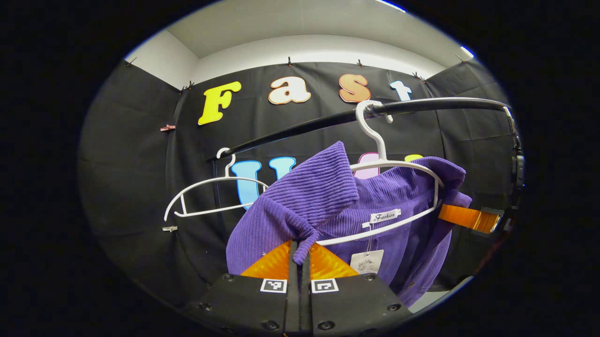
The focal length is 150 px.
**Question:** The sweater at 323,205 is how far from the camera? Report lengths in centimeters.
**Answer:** Looks like 12.1 centimeters.

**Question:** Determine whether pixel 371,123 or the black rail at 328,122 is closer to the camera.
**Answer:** The black rail at 328,122.

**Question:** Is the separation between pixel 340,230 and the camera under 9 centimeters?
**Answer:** no

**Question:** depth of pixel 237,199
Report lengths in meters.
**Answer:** It's 0.701 meters away.

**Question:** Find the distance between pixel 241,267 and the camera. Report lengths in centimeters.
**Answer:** The depth is 10.6 centimeters.

